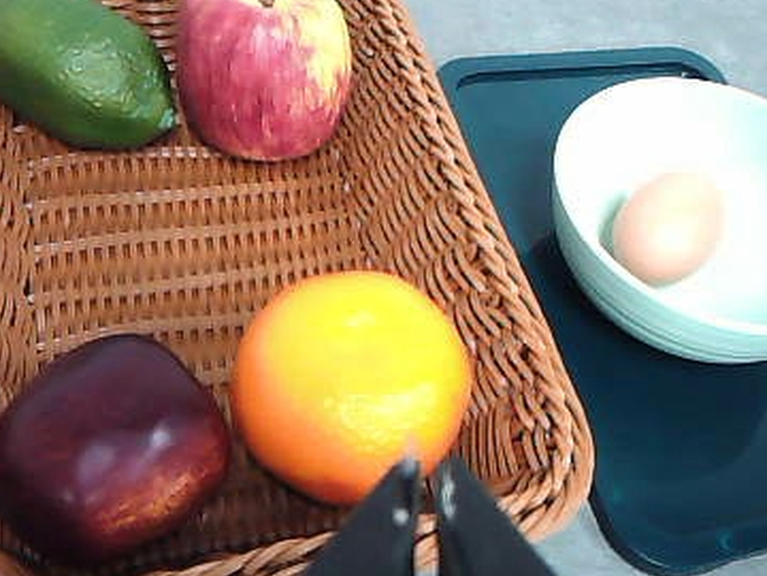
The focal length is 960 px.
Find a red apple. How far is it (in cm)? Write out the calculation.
Position in the image: (265, 54)
Endpoints: (177, 66), (350, 66)
Apparent size = 350 − 177 = 173 px
Actual size ≈ 6.7 cm
Distance from the camera = focal length × actual size / apparent size = 960 × 6.7 / 173 = 37.2 cm
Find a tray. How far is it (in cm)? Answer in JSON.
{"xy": [729, 461], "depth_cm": 37.7}
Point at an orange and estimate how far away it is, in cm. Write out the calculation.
Position in the image: (350, 380)
Endpoints: (240, 429), (459, 335)
Apparent size = √((459 − 240)² + (429 − 335)²) = 238 px
Actual size ≈ 7.4 cm
Distance from the camera = focal length × actual size / apparent size = 960 × 7.4 / 238 = 29.8 cm
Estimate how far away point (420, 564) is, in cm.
26.6
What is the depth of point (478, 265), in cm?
34.4
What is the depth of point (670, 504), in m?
0.36
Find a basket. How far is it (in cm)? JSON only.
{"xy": [37, 246], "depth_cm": 36.9}
